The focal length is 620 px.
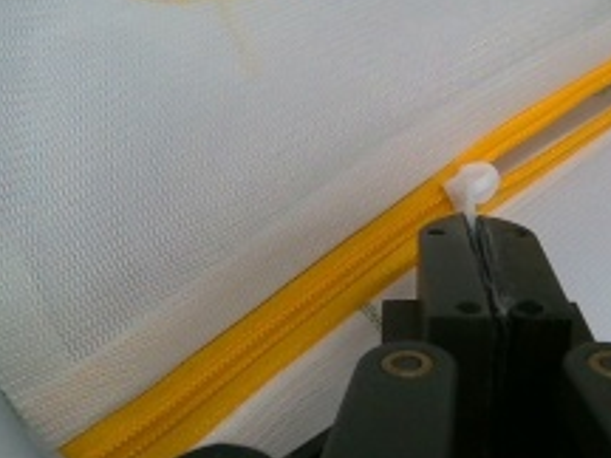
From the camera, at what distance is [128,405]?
0.374 feet

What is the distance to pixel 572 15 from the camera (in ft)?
0.513

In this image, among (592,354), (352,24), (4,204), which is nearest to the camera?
(592,354)

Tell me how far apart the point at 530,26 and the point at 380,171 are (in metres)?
0.060

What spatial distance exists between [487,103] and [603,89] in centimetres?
3.9

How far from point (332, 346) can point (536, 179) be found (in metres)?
0.069

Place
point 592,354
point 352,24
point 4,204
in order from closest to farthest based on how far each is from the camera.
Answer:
point 592,354 < point 4,204 < point 352,24

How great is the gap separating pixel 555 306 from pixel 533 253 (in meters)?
0.016

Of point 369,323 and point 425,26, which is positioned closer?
point 369,323

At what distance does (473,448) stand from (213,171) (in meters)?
0.072

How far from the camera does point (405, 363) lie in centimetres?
7.4

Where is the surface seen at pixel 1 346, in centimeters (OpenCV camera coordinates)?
(-4.9, 2.0, 11.0)

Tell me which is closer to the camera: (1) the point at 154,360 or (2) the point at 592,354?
(2) the point at 592,354

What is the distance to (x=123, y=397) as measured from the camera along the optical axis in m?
0.114

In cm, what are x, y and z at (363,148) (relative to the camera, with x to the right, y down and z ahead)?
(1.3, -1.7, 13.4)

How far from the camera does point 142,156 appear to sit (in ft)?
0.396

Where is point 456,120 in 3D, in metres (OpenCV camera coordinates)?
(0.035, -0.025, 0.141)

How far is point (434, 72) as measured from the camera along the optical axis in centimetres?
14.1

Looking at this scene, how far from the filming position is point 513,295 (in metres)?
0.081

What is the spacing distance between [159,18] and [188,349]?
0.064m

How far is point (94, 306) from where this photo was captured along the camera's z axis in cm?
11.5

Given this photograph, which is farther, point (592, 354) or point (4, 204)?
point (4, 204)

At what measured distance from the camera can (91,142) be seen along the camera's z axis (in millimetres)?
119
